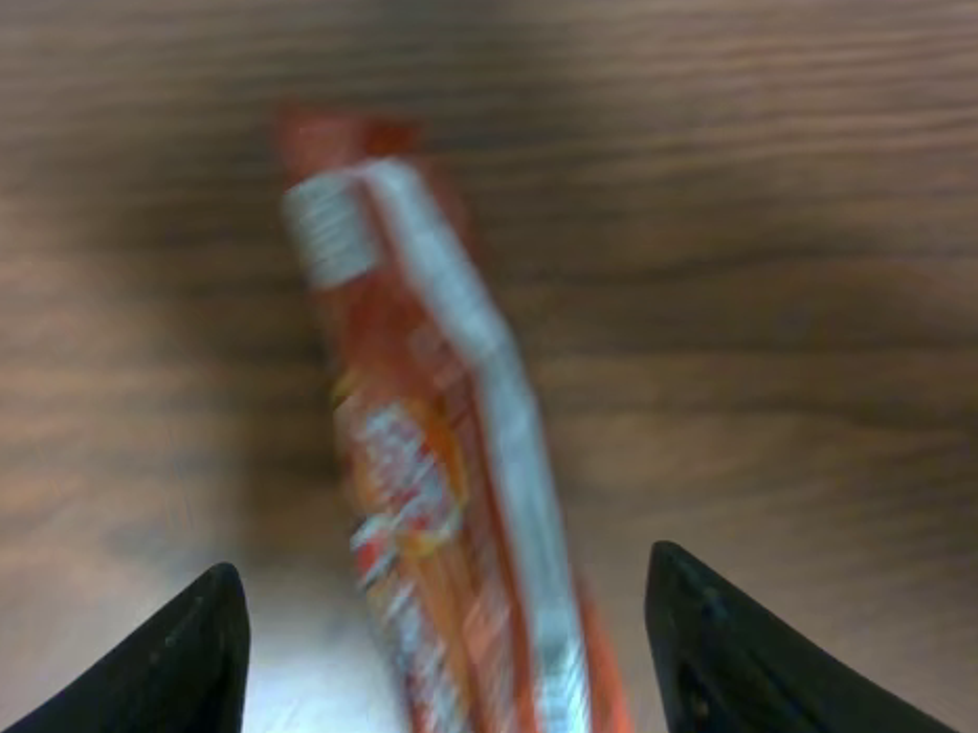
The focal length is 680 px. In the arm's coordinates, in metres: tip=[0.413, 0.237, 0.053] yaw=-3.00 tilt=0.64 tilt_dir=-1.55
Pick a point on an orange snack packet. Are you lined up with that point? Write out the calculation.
Orange snack packet: at (478, 604)
Where the gripper would land if lowered straight down: (403, 578)
Error right in the picture ≈ 0.016 m
Error up in the picture ≈ -0.005 m
Picture right, in the arm's axes = (cos(yaw), sin(yaw)) = (cos(-3.00), sin(-3.00)) = (-0.990, -0.141)
Picture up, in the arm's axes = (-sin(yaw), cos(yaw)) = (0.141, -0.990)
Move = error right · picture right + error up · picture up = 0.016 · (-0.990, -0.141) + (-0.005) · (0.141, -0.990) = (-0.017, 0.003) m
New position = tip + move = (0.413, 0.237) + (-0.017, 0.003) = (0.396, 0.240) m
Length of the move = √((-0.017)² + 0.003²) = 0.017 m
Lined up (within 0.02 m)? 0.017 < 0.02, so yes
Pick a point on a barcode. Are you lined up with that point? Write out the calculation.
Barcode: at (323, 214)
Where the gripper would land if lowered straight down: (403, 578)
Error right in the picture ≈ -0.021 m
Error up in the picture ≈ 0.084 m
Picture right, in the arm's axes = (cos(yaw), sin(yaw)) = (cos(-3.00), sin(-3.00)) = (-0.990, -0.141)
Picture up, in the arm's axes = (-sin(yaw), cos(yaw)) = (0.141, -0.990)
Move = error right · picture right + error up · picture up = -0.021 · (-0.990, -0.141) + 0.084 · (0.141, -0.990) = (0.033, -0.080) m
New position = tip + move = (0.413, 0.237) + (0.033, -0.080) = (0.446, 0.157) m
Length of the move = √(0.033² + (-0.080)²) = 0.087 m
Lined up (within 0.02 m)? 0.087 ≥ 0.02, so no
